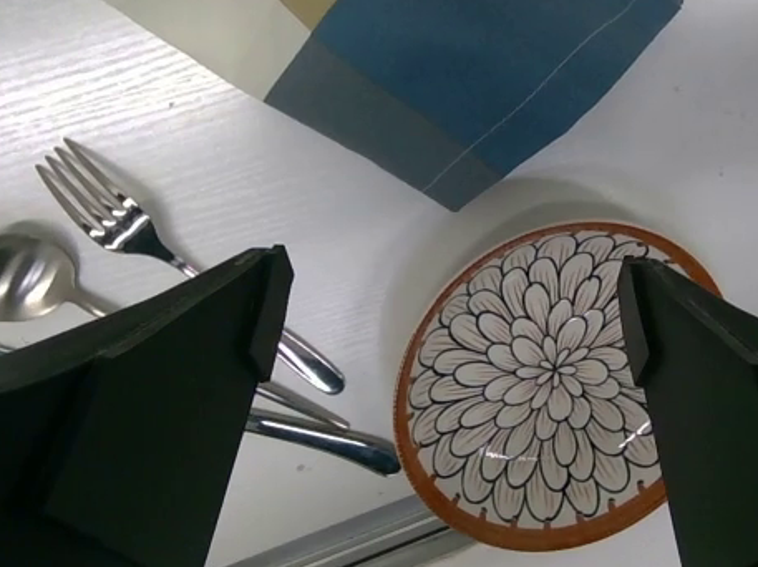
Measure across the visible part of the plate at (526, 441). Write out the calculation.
True span ≈ 19.6 cm
Edge pixels: (503, 546), (586, 223)
Span in pixels = √((586 − 503)² + (546 − 223)²) = 333 px
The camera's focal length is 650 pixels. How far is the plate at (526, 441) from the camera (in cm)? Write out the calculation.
Depth = focal length × true span ÷ span in pixels = 650 × 19.6 ÷ 333 = 38.3 cm
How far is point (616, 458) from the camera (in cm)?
41.0
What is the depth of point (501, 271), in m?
0.361
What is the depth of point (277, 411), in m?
0.366
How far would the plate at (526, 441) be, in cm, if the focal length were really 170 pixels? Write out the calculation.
Depth = focal length × true span ÷ span in pixels = 170 × 19.6 ÷ 333 = 10.0 cm
